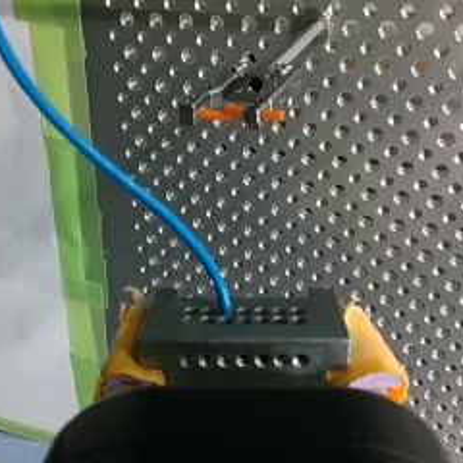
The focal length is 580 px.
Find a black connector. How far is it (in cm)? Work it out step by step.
Location: (244, 328)
Edge pixels: (139, 337), (348, 337)
Size in pixels = 348 - 139 = 209 px
True size ≈ 4.1 cm
Depth = focal length * true size / size in pixels = 580 * 4.1 / 209 = 11.4 cm
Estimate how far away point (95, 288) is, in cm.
49.7
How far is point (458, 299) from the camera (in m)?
0.394
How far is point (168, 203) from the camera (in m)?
0.427
